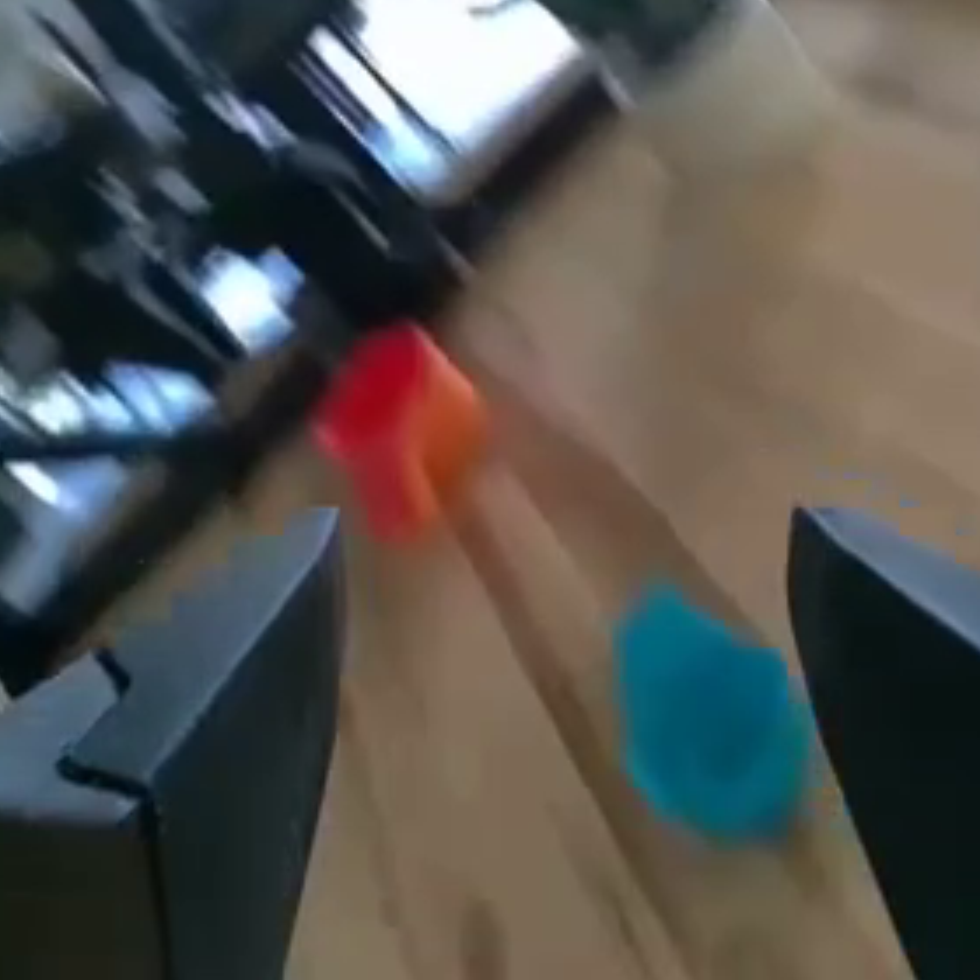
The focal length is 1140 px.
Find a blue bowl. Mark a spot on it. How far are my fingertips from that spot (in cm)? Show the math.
Where the fingertips would meet: at (583, 551), depth ~ 10.9 cm
Blue bowl: at (719, 750), depth ~ 38.0 cm
Forward = object depth - fingertip depth = 38.0 - 10.9 = 27.1 cm
Right of the fingertips ~ 7.2 cm
Down from the fingertips ~ 11.3 cm
Straight-line distance = sqrt(forward**2 + right**2 + down**2) = sqrt(27.1**2 + 7.2**2 + 11.3**2) = 30.2 cm
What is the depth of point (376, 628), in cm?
58.0
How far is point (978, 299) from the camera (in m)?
0.453
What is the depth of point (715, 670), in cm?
38.7
